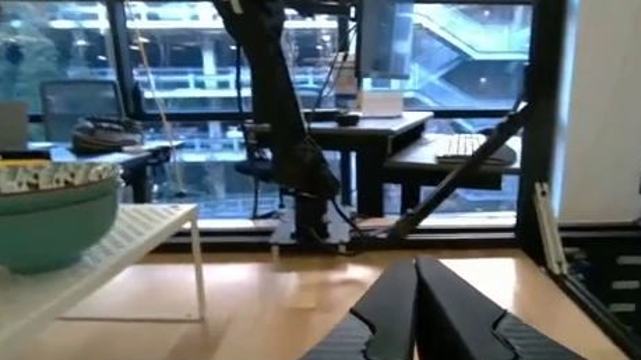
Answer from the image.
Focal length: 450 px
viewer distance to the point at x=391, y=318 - 2.8 inches
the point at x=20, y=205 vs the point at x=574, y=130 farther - the point at x=574, y=130
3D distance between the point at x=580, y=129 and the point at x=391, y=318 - 125.6 inches
